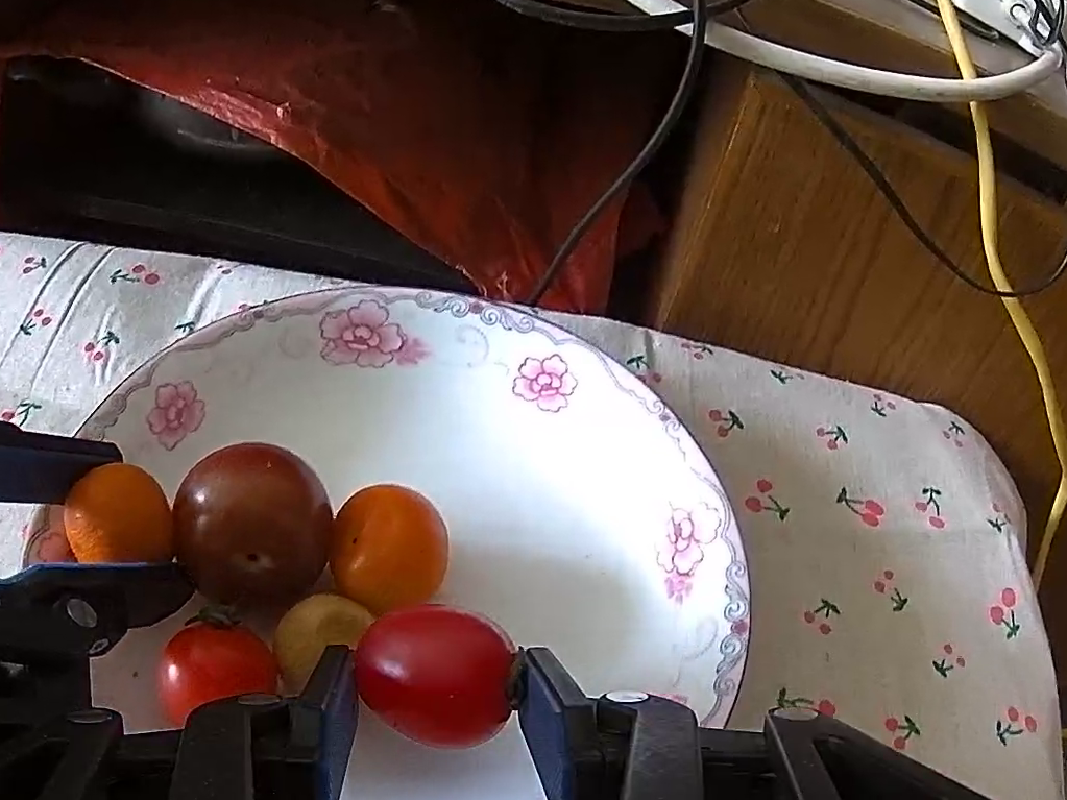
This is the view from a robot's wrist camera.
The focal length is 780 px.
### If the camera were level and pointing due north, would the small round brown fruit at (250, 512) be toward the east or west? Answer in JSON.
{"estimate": "west"}

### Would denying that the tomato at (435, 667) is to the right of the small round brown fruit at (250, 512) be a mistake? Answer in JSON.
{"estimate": "yes"}

